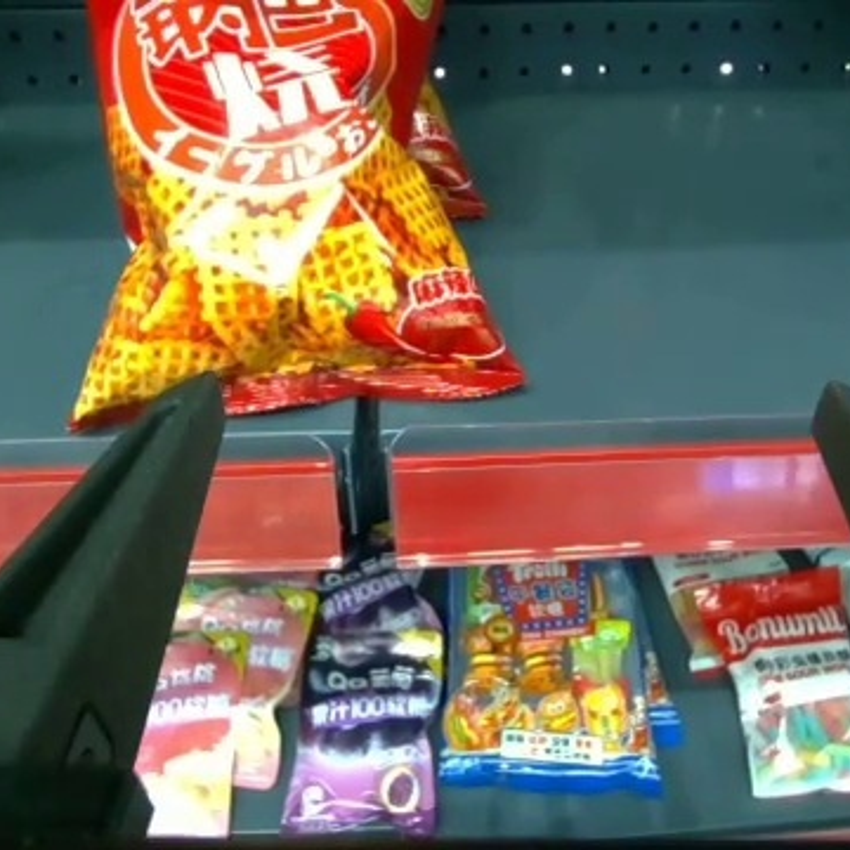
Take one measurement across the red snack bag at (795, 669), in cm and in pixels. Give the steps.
Physical size ≈ 17.1 cm
Edges: (767, 576), (833, 790)
Size in pixels = sqrt((833 - 767)^2 + (790 - 576)^2) = 224 px
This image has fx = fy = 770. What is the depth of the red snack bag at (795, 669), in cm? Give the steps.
Distance from the camera = focal length * physical size / size in pixels = 770 * 17.1 / 224 = 58.8 cm
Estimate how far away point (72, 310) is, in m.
0.333
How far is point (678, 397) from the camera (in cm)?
28.8
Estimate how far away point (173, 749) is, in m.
0.575
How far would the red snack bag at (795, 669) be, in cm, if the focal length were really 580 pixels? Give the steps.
Distance from the camera = focal length * physical size / size in pixels = 580 * 17.1 / 224 = 44.3 cm
